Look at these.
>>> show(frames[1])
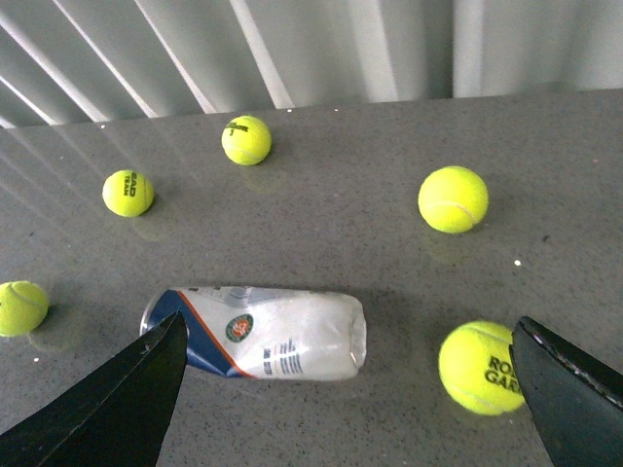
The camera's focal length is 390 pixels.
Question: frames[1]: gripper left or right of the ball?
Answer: left

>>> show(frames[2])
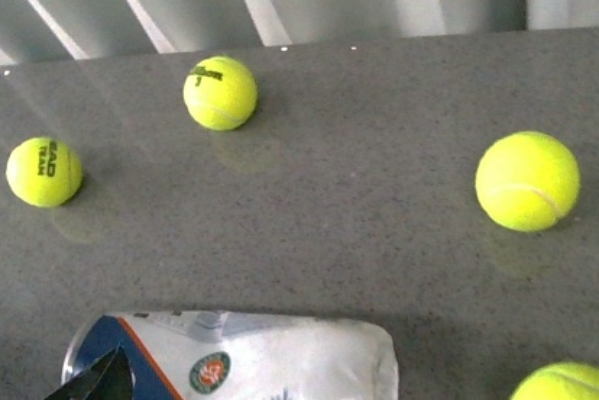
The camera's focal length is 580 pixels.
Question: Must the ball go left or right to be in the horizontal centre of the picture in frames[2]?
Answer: left

